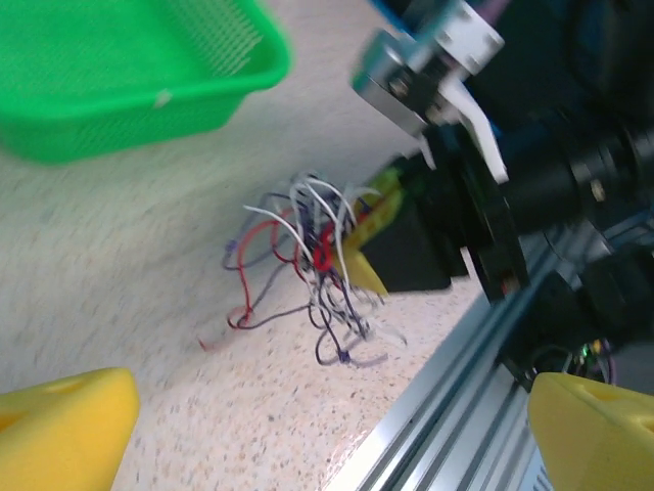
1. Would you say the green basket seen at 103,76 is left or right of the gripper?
Left
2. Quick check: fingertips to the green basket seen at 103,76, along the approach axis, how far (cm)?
About 32.6 cm
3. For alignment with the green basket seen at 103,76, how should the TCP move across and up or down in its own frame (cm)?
Left by 21.5 cm / up by 4.6 cm
